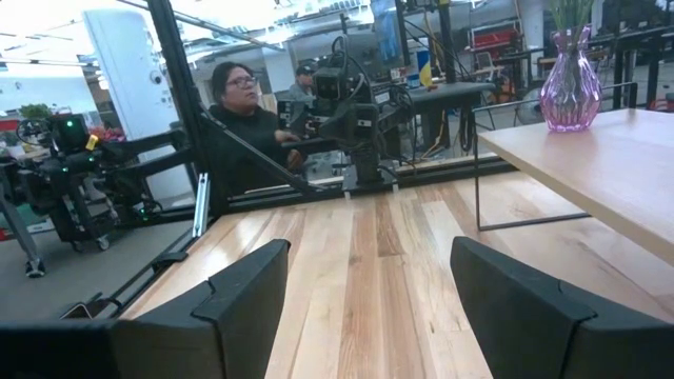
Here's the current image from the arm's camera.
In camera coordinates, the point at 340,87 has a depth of fifty-nine centimetres.
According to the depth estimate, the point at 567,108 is thirty-nine centimetres from the camera.
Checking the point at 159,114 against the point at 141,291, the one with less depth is the point at 141,291.
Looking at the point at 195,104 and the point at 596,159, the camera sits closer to the point at 596,159.
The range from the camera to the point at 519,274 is eight centimetres.
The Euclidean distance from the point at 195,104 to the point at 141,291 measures forty centimetres.
